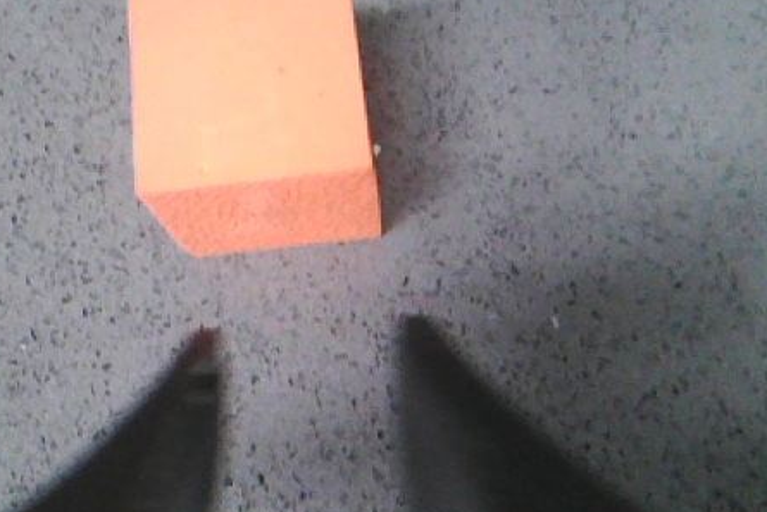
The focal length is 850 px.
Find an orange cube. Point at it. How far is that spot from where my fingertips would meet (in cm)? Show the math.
Where the fingertips would meet: at (327, 388), depth ≈ 11.7 cm
Orange cube: at (249, 99), depth ≈ 21.2 cm
Ahead = object depth - fingertip depth = 21.2 - 11.7 = 9.5 cm
Right of the fingertips ≈ -1.7 cm
Down from the fingertips ≈ -4.6 cm
Distance = √(ahead² + right² + down²) = √(9.5² + (-1.7)² + (-4.6)²) = 10.7 cm
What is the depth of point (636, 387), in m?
0.23
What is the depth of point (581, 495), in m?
0.07
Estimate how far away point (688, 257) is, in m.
0.25
